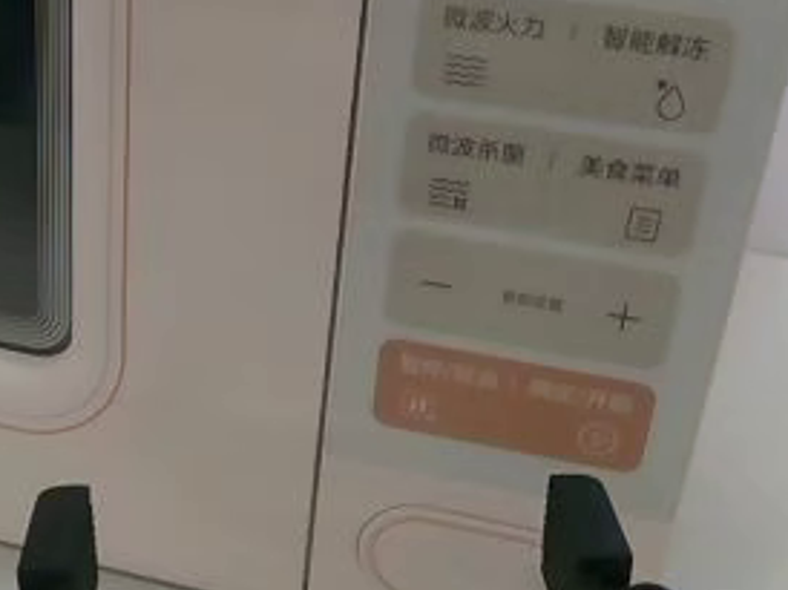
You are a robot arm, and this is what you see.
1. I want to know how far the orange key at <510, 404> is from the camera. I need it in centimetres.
The depth is 23.7cm.
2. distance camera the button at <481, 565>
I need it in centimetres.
That's 25.4cm.
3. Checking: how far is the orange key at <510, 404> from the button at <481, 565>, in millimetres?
44mm or so.
